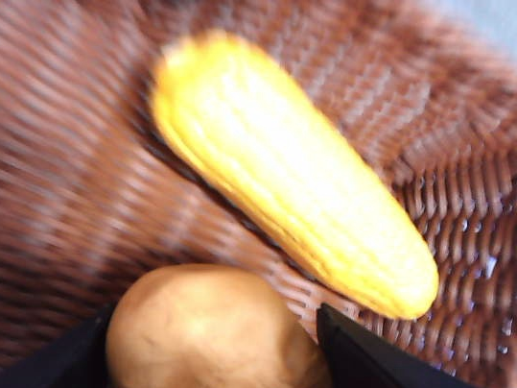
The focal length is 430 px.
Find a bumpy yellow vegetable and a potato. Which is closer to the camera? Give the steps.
Bumpy yellow vegetable: pixel (230, 110), depth ≈ 14.3 cm
Potato: pixel (220, 376), depth ≈ 10.3 cm
Depths: 10.3 < 14.3
Closer to the camera: potato
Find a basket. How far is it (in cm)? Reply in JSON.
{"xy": [47, 194], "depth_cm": 16.0}
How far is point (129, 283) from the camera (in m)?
0.171
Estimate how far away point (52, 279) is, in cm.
16.1
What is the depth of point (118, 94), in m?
0.167
